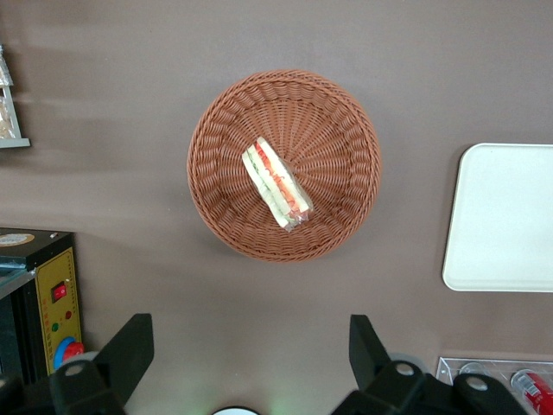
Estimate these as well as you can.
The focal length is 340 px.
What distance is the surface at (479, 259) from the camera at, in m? Depth: 0.600 metres.
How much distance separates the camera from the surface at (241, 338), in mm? I'd estimate 644 millimetres.
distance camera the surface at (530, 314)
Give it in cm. Roughly 63.0 centimetres from the viewpoint.
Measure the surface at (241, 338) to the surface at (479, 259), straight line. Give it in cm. It comes to 46.4 centimetres.
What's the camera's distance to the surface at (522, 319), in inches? It's about 24.9 inches away.
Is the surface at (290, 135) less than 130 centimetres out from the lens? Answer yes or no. Yes
